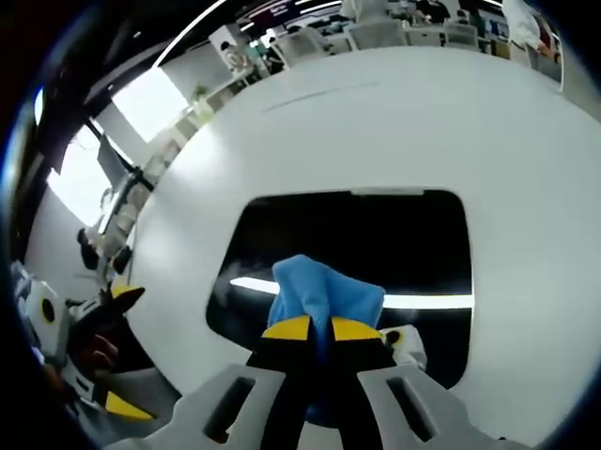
What distance separates the spot at pixel (x=163, y=264) from the camera in centimetres? Roughly is fine. -> 26
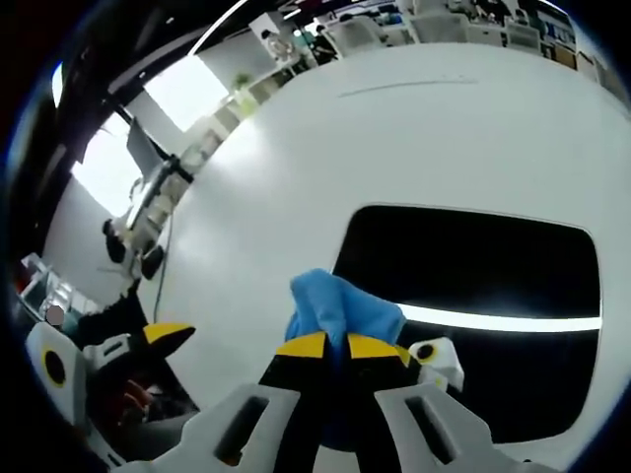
What distance separates the spot at pixel (x=266, y=165) from the camera in centimetres? Roughly is fine. -> 32
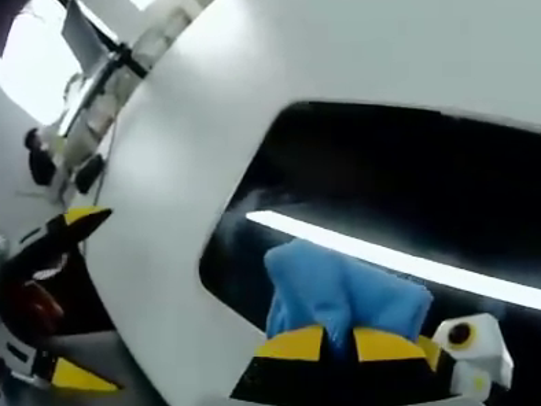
What distance separates the spot at pixel (x=220, y=392) from the camera in centimetres? Roughly is fine. -> 16
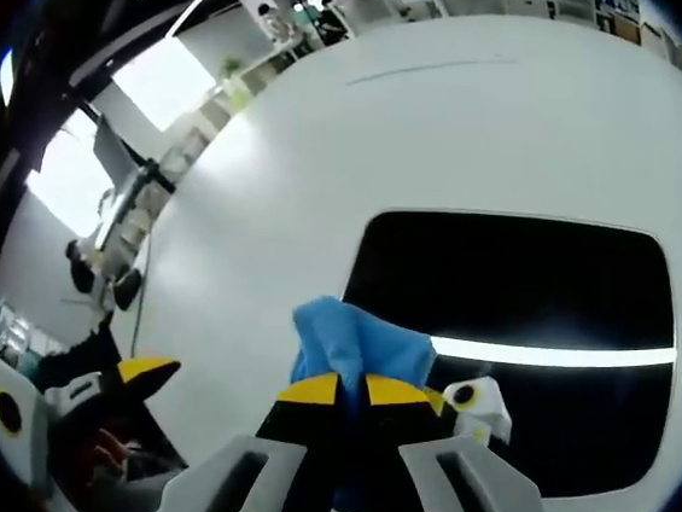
What distance separates the spot at pixel (x=146, y=111) from the camera in centimetres? Roughly is fine. -> 292
